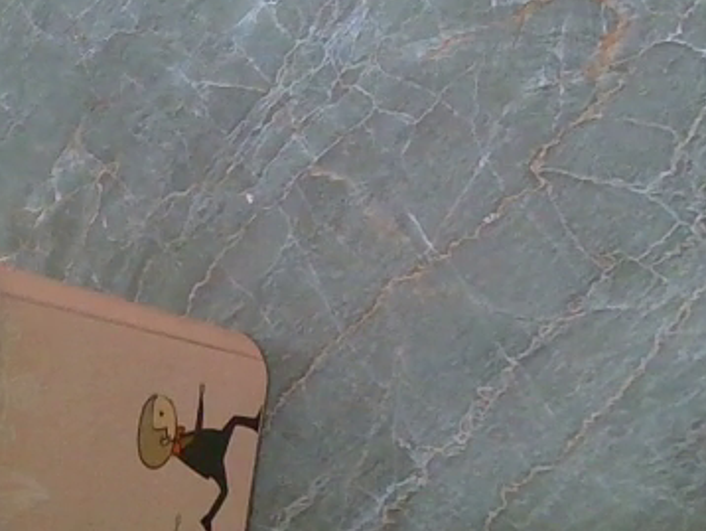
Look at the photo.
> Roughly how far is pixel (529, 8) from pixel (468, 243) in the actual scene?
Around 4.9 cm.
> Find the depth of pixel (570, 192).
Around 14.5 cm.
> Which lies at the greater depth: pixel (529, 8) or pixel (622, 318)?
Pixel (529, 8).
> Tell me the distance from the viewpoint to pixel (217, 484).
Around 14.8 cm.
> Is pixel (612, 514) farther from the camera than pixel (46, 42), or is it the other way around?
Pixel (46, 42).
